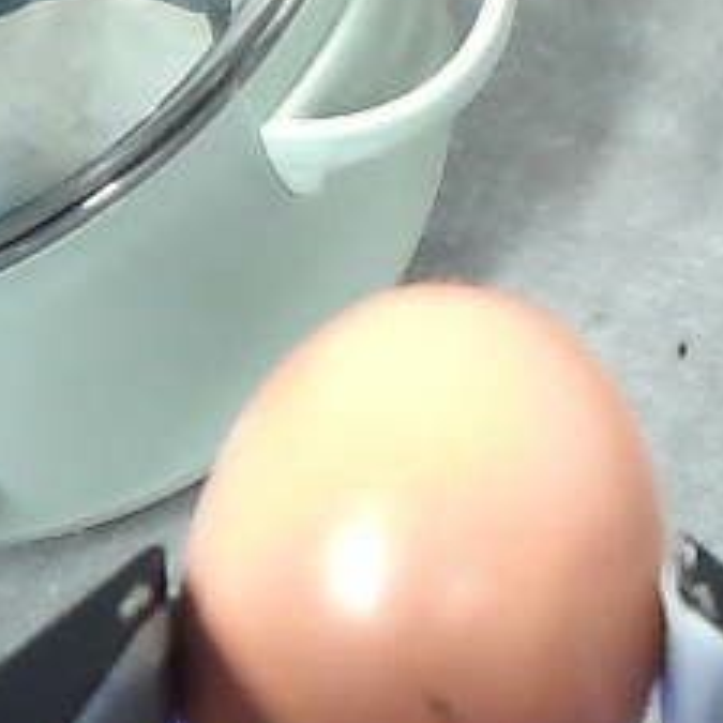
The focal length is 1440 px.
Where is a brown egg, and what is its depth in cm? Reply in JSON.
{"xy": [419, 615], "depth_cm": 10.7}
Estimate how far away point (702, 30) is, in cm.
43.0
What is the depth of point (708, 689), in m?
0.11
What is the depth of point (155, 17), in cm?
43.5
